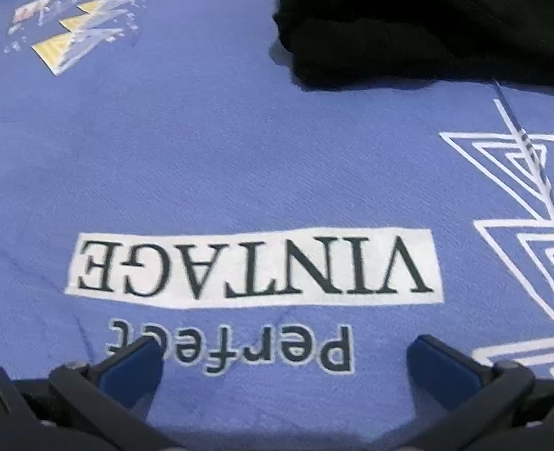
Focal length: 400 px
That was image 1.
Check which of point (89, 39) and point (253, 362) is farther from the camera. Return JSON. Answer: {"estimate": "point (89, 39)"}
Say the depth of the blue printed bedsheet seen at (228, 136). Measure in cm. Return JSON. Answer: {"estimate_cm": 20.3}
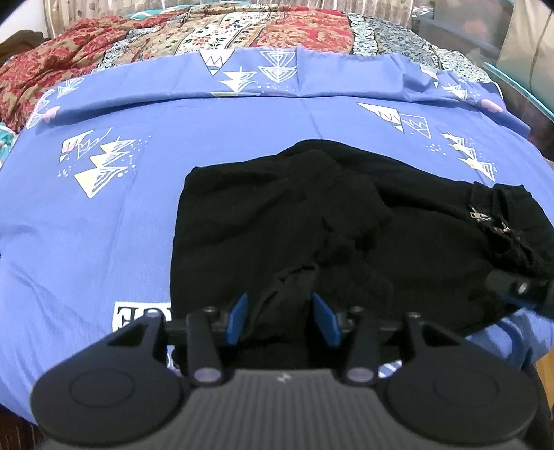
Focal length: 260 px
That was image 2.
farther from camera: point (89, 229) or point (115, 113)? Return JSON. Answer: {"estimate": "point (115, 113)"}
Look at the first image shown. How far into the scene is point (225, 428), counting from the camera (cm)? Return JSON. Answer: {"estimate_cm": 12.8}
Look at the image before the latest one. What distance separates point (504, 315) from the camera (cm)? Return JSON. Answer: {"estimate_cm": 13.8}
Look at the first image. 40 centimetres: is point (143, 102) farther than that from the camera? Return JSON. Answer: {"estimate": false}
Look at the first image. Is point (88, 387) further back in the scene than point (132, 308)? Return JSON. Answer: {"estimate": false}
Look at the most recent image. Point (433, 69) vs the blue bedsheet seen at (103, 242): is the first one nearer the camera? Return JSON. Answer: {"estimate": false}
